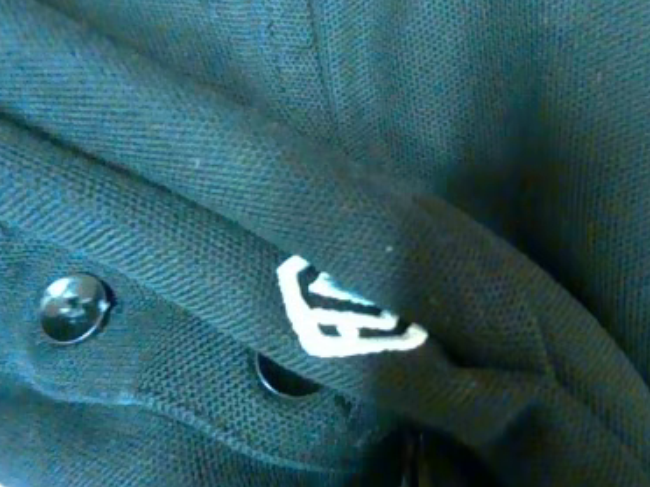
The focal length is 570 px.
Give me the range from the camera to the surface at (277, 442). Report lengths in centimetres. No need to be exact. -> 9 centimetres, roughly.
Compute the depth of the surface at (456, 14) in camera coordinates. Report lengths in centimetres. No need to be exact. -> The camera is 10 centimetres from the surface at (456, 14).
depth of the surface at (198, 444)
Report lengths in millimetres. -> The surface at (198, 444) sits about 95 millimetres away.
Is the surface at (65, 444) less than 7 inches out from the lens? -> Yes
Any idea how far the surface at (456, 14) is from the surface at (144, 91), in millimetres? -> About 52 millimetres.
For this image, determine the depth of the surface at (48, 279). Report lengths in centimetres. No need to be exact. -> About 10 centimetres.
